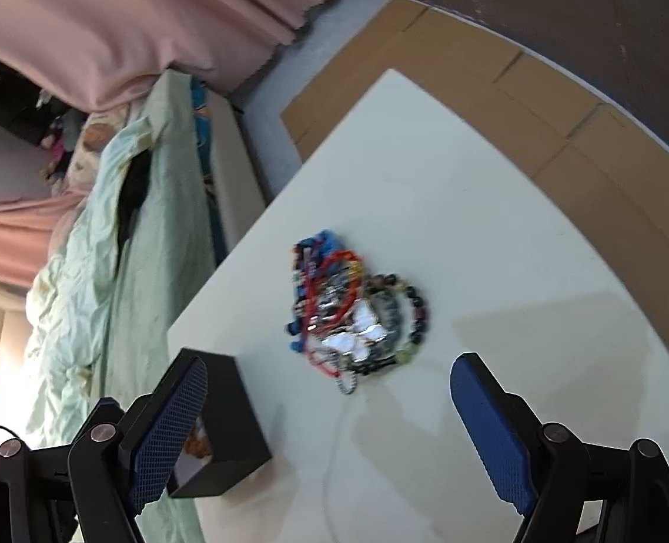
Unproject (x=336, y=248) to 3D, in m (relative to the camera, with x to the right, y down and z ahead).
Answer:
(0.002, -0.017, 0.270)

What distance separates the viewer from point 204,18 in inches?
46.31

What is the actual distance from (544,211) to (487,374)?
4.87 inches

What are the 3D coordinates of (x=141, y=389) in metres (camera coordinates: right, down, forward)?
(-0.310, 0.193, 0.503)

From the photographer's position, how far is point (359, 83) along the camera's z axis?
1046 mm

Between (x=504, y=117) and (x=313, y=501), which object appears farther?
(x=504, y=117)

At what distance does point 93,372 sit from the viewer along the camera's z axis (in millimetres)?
747

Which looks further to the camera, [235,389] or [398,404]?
[235,389]

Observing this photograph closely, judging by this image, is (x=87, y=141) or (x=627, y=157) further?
(x=87, y=141)

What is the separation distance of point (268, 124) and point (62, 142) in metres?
1.743

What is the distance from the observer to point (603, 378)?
13.3 centimetres

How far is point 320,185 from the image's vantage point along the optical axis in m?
0.320

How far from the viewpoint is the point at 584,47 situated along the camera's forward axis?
446mm

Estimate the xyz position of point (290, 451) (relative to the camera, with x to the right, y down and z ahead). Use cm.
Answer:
(-3.5, 14.4, 26.3)

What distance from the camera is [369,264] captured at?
0.259 metres

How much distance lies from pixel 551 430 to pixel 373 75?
114.1 centimetres

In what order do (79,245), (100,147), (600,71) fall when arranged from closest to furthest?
1. (600,71)
2. (79,245)
3. (100,147)

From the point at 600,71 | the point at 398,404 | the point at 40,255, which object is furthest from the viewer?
the point at 40,255

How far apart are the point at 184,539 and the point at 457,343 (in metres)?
0.414

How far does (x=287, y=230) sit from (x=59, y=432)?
1.090 metres

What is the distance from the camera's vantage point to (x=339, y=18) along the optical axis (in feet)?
4.139

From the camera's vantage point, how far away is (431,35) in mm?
877

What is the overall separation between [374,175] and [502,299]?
142 millimetres
